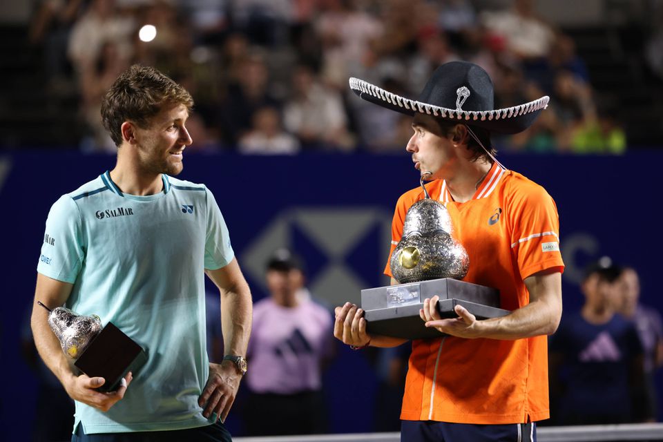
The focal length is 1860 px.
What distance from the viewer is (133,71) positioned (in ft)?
20.6

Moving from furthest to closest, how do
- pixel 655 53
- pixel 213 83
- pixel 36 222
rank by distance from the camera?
pixel 655 53
pixel 213 83
pixel 36 222

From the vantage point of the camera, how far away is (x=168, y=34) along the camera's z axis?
19.0 meters

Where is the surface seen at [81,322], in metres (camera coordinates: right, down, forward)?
(-0.77, 0.31, 5.71)

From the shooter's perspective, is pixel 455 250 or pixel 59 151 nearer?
pixel 455 250

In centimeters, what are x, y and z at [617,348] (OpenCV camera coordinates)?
(231, 103, 1495)

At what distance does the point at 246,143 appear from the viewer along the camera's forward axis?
697 inches

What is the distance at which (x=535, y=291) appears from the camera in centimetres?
589

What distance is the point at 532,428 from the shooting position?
20.0 feet

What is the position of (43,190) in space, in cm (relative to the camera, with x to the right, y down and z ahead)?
(-227, -24, 1464)

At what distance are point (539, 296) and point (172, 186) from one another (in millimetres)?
1387

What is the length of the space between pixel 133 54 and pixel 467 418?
1244 centimetres

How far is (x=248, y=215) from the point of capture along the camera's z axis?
15273mm

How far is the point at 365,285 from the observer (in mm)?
15344

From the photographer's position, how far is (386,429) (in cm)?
1473

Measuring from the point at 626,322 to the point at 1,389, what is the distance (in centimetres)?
504

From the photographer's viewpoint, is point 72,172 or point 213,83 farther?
point 213,83

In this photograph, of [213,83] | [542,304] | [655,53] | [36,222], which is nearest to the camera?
[542,304]

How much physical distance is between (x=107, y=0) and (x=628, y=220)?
667 centimetres

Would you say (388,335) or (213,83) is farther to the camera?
(213,83)

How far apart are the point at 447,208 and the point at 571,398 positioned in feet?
28.0

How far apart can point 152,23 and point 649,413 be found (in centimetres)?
717

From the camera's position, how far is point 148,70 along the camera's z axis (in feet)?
20.5
